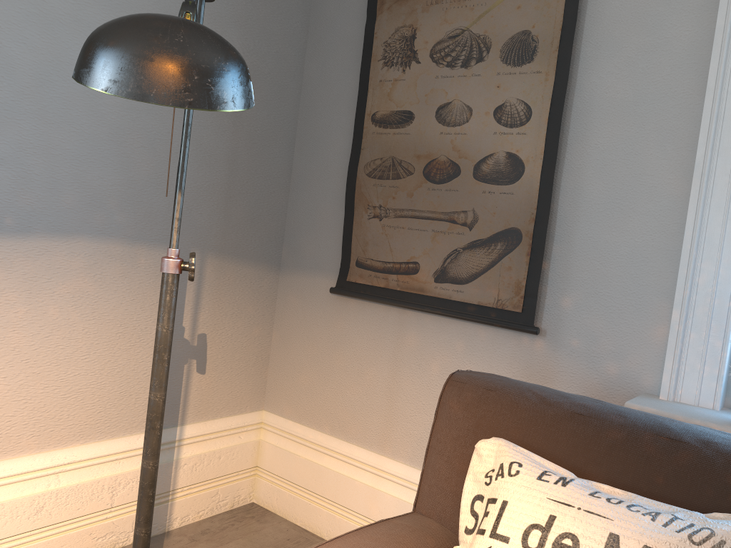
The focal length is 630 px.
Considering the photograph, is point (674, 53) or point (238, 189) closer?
point (674, 53)

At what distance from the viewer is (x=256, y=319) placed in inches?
96.0

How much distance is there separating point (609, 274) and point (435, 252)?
0.54m

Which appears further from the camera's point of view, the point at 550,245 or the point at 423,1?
the point at 423,1

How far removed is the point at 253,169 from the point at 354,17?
0.67 m

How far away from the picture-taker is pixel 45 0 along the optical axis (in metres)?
1.68

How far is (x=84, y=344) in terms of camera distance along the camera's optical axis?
190cm

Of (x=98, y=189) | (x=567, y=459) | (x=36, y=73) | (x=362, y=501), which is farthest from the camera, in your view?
(x=362, y=501)

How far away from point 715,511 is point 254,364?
68.9 inches

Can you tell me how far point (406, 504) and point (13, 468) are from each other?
1.17 metres

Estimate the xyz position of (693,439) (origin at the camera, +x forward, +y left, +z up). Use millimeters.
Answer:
(1092, -566, -293)

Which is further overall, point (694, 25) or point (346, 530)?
point (346, 530)

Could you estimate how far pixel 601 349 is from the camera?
1.74 meters

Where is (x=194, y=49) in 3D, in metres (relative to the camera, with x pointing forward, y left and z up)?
(0.50, 0.13, 0.17)

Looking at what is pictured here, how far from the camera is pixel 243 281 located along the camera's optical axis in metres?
2.36

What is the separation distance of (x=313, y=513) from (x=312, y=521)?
32 mm

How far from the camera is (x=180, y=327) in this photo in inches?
85.1

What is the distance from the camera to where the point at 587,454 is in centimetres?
115

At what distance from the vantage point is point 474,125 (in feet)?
6.43

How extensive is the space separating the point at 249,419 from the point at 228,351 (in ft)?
1.00

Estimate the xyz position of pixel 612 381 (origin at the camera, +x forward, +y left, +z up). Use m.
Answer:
(1.72, -0.67, -0.30)

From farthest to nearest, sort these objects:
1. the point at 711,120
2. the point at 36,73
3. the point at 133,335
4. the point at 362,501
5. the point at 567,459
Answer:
the point at 362,501, the point at 133,335, the point at 36,73, the point at 711,120, the point at 567,459

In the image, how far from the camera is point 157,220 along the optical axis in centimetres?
204
